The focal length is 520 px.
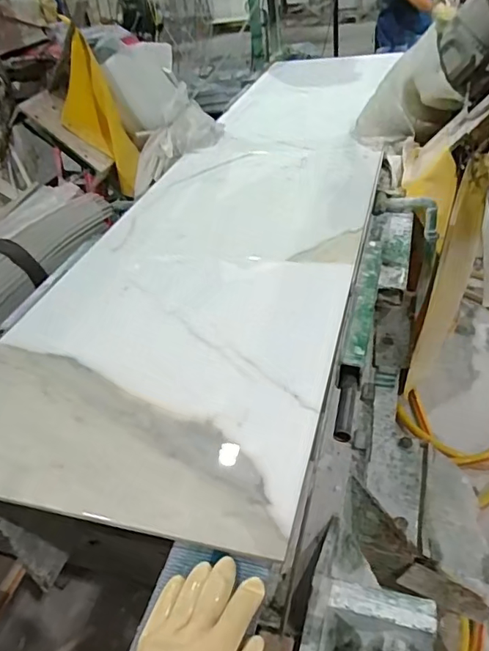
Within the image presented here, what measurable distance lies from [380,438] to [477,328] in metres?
1.074

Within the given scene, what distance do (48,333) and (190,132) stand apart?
37.72 inches

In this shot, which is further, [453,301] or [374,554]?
[453,301]

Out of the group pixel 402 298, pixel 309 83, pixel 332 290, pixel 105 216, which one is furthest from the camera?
pixel 309 83

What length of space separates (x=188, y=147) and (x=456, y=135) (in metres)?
0.806

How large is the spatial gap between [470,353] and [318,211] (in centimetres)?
95.9

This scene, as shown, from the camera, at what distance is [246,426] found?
712mm

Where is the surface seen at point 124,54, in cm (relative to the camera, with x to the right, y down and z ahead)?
(-36.7, -82.7, 157.5)

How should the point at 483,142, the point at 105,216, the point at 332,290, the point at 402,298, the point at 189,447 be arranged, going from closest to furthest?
the point at 189,447 → the point at 332,290 → the point at 402,298 → the point at 483,142 → the point at 105,216

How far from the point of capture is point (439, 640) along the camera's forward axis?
1.119m

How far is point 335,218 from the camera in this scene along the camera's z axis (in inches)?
48.23

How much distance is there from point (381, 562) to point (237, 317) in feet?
1.741

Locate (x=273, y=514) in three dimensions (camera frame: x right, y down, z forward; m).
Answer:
(0.034, 0.221, 0.601)

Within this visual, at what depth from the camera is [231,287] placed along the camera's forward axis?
1009mm

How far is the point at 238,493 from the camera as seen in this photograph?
632 millimetres

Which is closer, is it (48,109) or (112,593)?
(112,593)

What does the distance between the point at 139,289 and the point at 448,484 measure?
2.425 ft

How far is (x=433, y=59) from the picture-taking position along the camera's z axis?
1.284 m

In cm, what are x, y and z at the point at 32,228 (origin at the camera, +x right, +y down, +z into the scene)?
(-55.3, -25.4, 134.5)

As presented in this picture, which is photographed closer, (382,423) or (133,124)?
(382,423)

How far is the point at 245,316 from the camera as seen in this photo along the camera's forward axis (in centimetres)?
92.4

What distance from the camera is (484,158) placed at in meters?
1.228

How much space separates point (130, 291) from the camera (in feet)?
3.354
